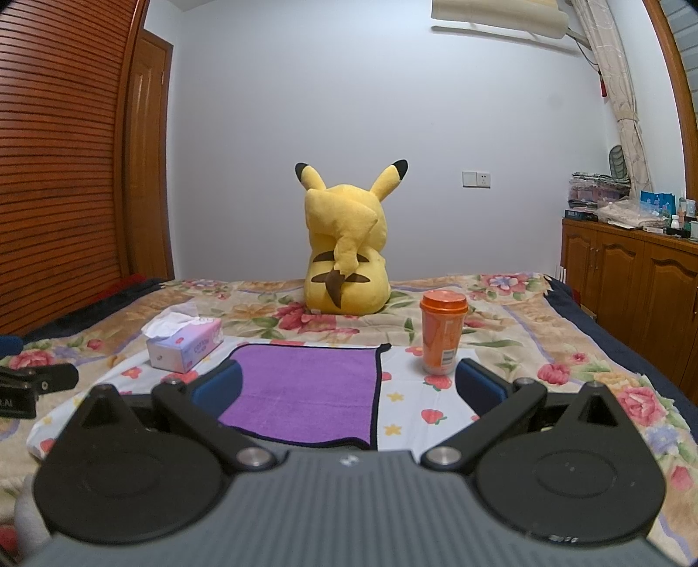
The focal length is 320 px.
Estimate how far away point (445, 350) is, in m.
0.517
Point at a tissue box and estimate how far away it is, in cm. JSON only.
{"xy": [175, 353], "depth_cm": 51.4}
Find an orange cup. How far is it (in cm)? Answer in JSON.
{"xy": [444, 308], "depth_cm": 49.7}
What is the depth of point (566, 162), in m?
1.578
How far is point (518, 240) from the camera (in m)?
1.761
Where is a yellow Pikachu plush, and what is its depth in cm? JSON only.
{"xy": [345, 219], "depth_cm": 80.6}
